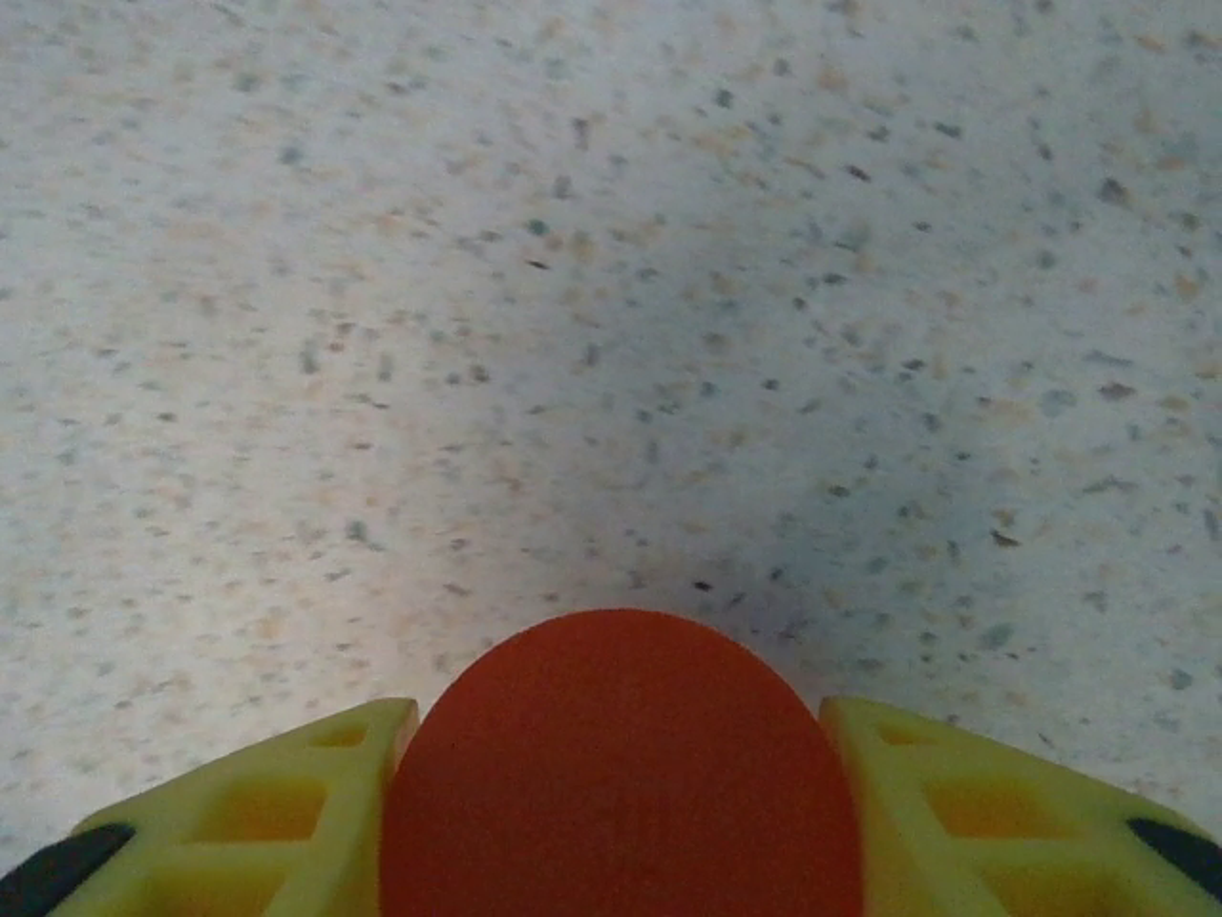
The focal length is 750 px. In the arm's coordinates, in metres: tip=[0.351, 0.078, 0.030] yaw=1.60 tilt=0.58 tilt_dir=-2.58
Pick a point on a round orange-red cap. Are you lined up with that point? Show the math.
Round orange-red cap: pixel (621, 784)
Spot straight below the gripper: (624, 743)
Gap right in the picture ≈ 0.006 m
Gap up in the picture ≈ 0.003 m
Picture right, in the arm's axes = (cos(yaw), sin(yaw)) = (cos(1.60), sin(1.60)) = (-0.029, 1.000)
Picture up, in the arm's axes = (-sin(yaw), cos(yaw)) = (-1.000, -0.029)
Move = gap right * picture right + gap up * picture up = 0.006 * (-0.029, 1.000) + 0.003 * (-1.000, -0.029) = (-0.003, 0.006) m
Goal = tip + move = (0.351, 0.078) + (-0.003, 0.006) = (0.348, 0.084) m
Distance to move = sqrt((-0.003)^2 + 0.006^2) = 0.007 m
Lined up (within 0.02 m)? 0.007 < 0.02, so yes
